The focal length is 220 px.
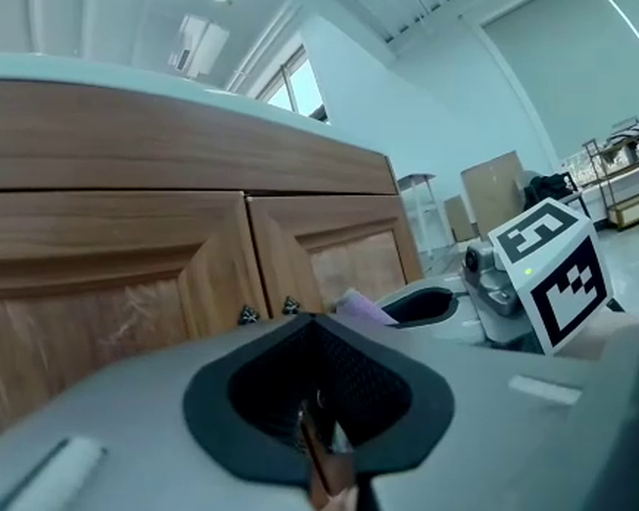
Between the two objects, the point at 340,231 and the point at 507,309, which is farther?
the point at 340,231

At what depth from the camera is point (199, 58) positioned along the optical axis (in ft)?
11.306

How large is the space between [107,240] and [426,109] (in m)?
2.998

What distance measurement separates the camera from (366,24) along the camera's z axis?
1.583 m

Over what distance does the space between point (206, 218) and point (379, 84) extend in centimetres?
331.3

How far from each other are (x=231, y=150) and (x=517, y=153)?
2.712m

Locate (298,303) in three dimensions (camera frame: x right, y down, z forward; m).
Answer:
(-0.016, 0.039, 0.180)

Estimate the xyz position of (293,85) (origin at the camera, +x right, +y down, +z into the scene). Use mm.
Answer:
(-566, -3625, 3869)

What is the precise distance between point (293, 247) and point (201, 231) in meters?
0.076

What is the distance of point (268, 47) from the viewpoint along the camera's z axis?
3.474 m

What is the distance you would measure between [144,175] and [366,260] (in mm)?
236

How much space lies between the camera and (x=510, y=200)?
1811mm

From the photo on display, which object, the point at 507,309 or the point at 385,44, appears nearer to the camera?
the point at 507,309

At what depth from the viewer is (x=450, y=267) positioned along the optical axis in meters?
1.676

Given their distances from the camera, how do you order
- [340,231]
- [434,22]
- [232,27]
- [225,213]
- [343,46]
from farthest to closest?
1. [232,27]
2. [343,46]
3. [434,22]
4. [340,231]
5. [225,213]

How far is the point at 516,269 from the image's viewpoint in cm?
12.0

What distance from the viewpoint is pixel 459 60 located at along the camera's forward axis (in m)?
1.676

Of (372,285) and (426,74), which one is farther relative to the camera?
(426,74)

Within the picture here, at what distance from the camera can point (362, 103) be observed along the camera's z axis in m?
2.648

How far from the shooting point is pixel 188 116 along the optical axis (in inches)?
5.09

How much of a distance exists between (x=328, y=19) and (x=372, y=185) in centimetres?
233.6

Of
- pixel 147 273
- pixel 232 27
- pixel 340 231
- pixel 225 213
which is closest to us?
pixel 147 273

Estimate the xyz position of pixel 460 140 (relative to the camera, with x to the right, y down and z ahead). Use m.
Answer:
(1.588, -1.202, 2.000)
